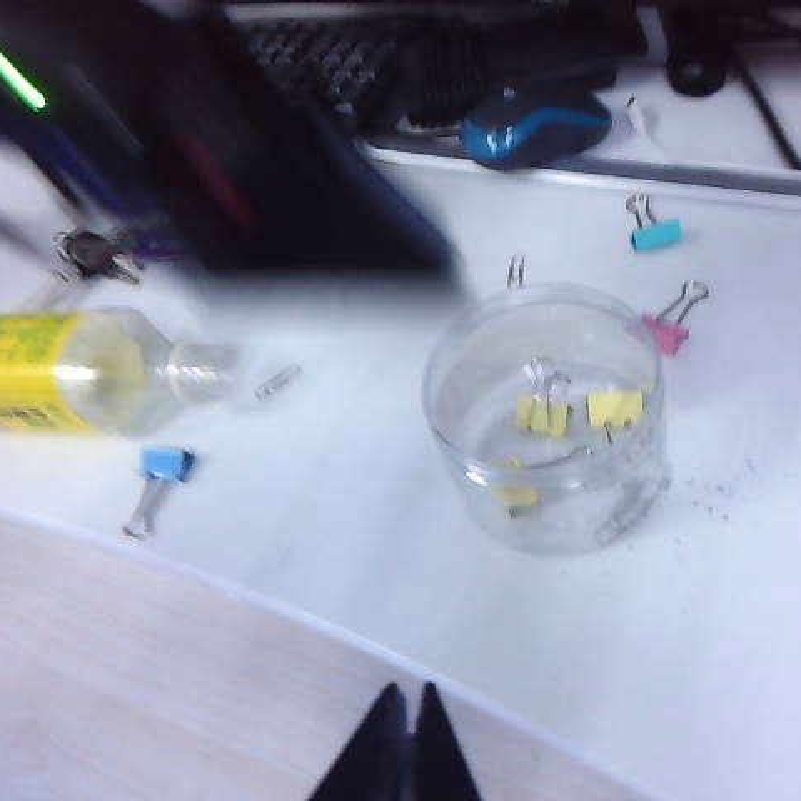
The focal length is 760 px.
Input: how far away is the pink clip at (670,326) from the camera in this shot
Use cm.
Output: 38.5 centimeters
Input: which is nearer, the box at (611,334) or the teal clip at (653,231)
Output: the box
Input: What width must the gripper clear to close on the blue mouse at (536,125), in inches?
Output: 1.7 inches
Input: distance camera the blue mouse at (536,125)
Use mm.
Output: 454 millimeters
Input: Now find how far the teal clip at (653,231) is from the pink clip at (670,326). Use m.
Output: 0.063 meters
